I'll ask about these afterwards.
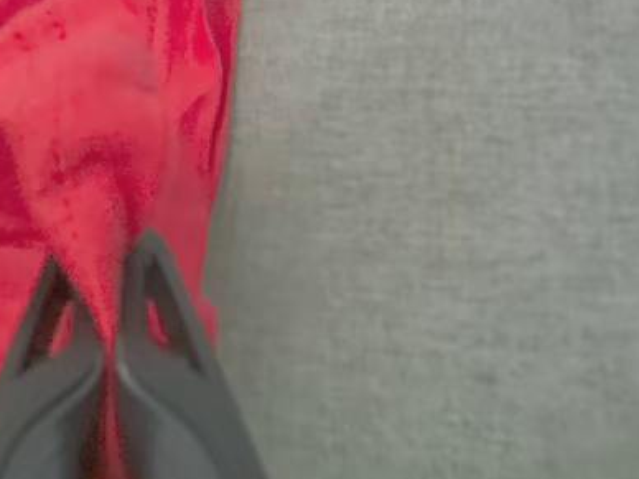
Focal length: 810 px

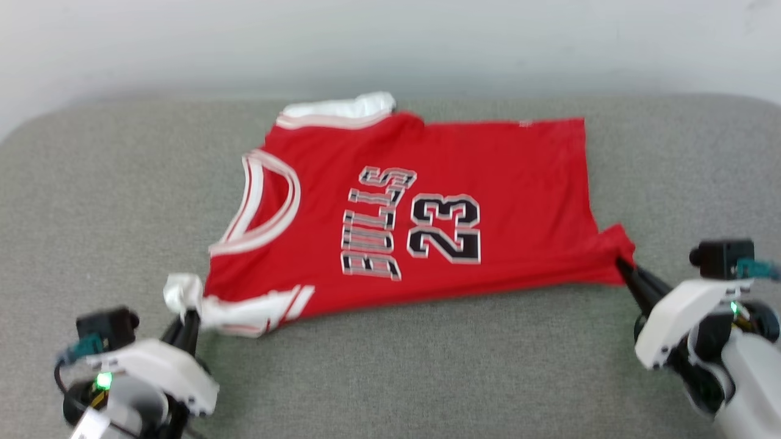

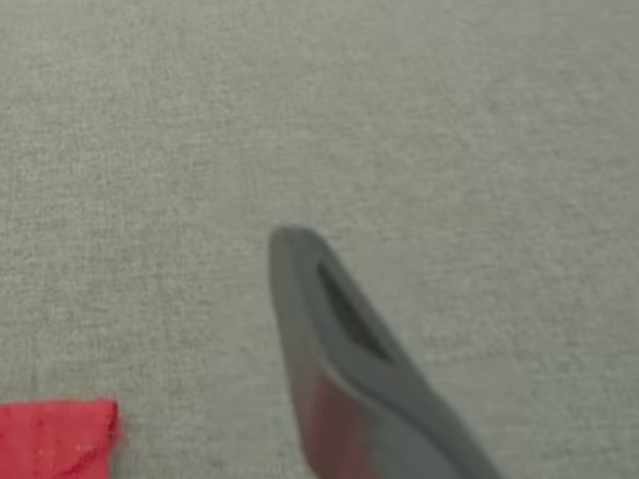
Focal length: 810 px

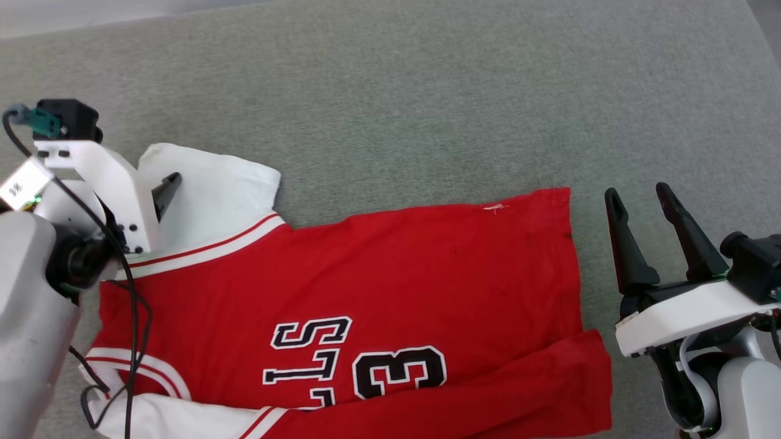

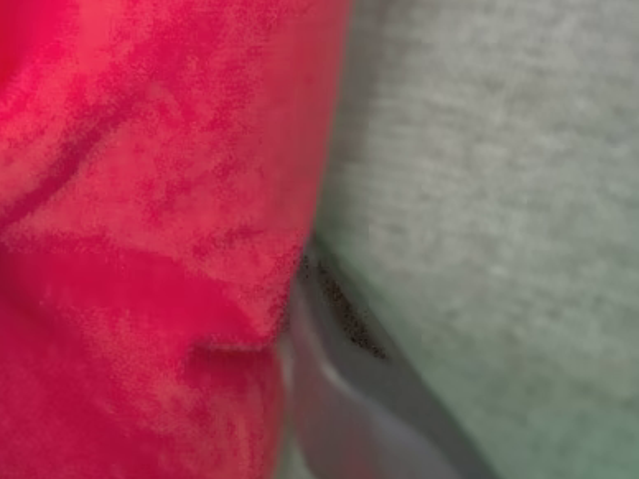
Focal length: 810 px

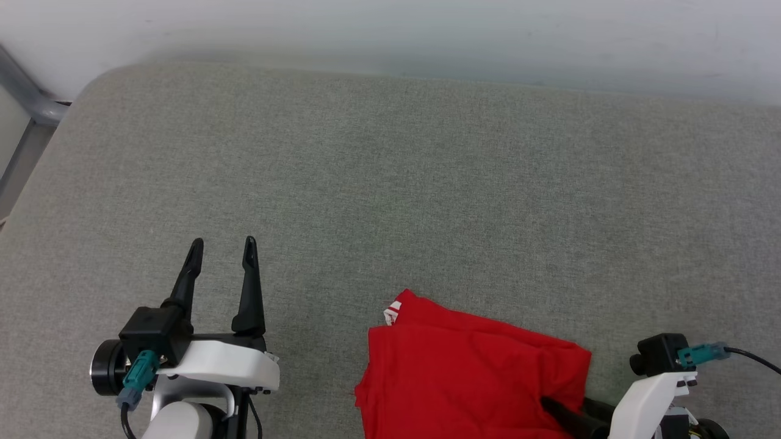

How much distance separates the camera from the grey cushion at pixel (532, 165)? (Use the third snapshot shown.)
Roughly 288 millimeters.
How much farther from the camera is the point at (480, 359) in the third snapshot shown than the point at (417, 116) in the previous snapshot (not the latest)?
136 millimeters.
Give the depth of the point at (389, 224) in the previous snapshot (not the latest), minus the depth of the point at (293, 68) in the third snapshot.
-223 millimeters.
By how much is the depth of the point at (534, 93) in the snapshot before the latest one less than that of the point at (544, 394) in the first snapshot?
57 millimeters.
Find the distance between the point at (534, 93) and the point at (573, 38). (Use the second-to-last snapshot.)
Roughly 6 millimeters.
